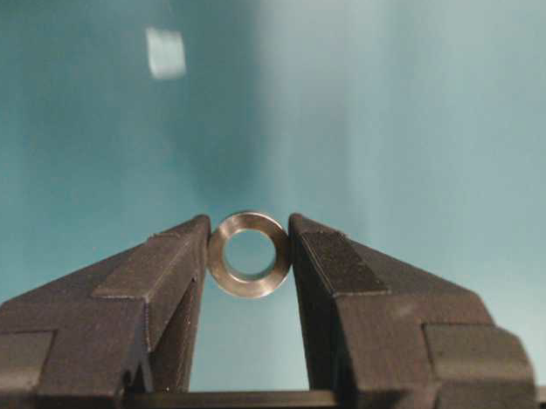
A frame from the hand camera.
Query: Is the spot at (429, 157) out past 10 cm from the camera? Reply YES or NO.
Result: YES
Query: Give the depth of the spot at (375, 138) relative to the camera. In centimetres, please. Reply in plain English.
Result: In this image, the depth of the spot at (375, 138) is roughly 19.1 cm.
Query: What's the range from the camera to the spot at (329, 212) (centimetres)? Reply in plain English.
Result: From the lens, the spot at (329, 212) is about 18.9 cm away.
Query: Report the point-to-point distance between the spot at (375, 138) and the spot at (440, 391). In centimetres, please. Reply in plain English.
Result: The estimated distance from the spot at (440, 391) to the spot at (375, 138) is 13.3 cm.
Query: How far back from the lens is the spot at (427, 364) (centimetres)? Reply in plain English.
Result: The estimated depth of the spot at (427, 364) from the camera is 6.9 cm.
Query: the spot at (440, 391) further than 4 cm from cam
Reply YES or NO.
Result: YES
